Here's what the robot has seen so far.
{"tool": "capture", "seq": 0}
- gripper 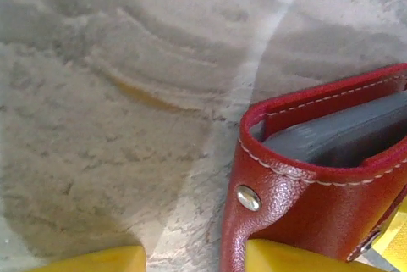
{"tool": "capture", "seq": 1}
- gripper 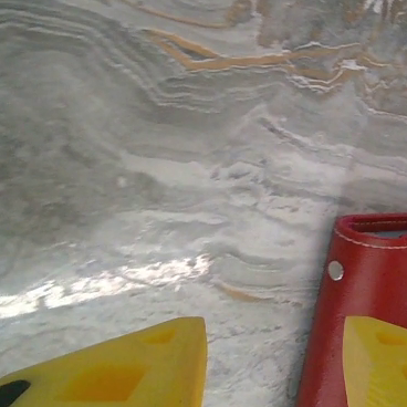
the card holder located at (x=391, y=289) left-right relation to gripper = Right
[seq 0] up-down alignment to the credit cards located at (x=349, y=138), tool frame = 34 mm up
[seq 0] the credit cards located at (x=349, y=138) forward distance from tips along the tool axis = 5 mm
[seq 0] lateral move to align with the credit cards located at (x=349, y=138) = 38 mm to the right
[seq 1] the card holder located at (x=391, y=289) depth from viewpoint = 153 mm
